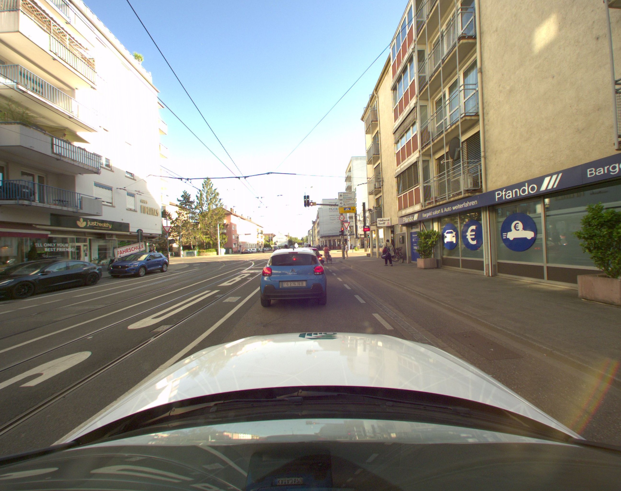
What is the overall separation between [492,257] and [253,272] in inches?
448

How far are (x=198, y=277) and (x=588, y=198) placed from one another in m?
16.6

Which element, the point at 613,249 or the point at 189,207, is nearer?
the point at 613,249

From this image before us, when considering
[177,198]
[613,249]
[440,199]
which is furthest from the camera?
[177,198]

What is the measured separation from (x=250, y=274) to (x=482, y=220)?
35.9ft

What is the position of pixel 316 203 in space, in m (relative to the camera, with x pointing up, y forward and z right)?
(4.07, 23.41, 0.12)

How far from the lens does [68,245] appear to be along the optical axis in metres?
15.6

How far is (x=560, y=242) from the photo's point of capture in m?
6.10

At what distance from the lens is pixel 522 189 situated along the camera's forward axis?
640cm

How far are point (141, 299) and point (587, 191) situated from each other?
13597 millimetres

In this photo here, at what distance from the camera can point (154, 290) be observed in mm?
8867

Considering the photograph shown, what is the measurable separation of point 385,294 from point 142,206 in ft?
77.4

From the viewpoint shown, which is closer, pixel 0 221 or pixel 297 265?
pixel 297 265

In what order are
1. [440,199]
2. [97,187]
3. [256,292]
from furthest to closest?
1. [97,187]
2. [440,199]
3. [256,292]

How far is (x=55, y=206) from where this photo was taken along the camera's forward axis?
566 inches

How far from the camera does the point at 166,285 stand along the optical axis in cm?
1025

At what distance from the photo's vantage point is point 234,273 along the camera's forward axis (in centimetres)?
1399

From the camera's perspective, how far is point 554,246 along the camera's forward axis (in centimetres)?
624

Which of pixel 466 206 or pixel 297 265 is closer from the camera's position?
pixel 297 265

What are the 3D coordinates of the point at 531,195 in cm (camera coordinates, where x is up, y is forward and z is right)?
(130, 622, 581)

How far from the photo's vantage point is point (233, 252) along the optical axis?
68.1m

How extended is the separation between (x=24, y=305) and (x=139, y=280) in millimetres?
5706

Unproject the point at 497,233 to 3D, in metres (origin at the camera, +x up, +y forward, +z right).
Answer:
(0.35, 7.96, 6.25)
